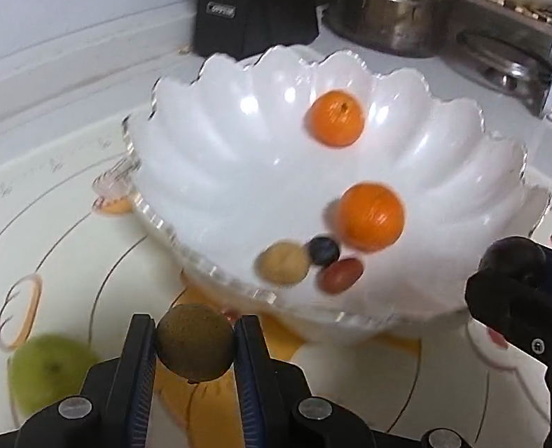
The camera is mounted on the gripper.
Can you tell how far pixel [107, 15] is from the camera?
43.5cm
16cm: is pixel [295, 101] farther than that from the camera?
yes
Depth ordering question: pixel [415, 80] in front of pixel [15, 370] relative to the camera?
no
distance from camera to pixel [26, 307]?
22.9cm
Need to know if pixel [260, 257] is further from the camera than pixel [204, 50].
no
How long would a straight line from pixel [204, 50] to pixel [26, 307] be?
39.4cm
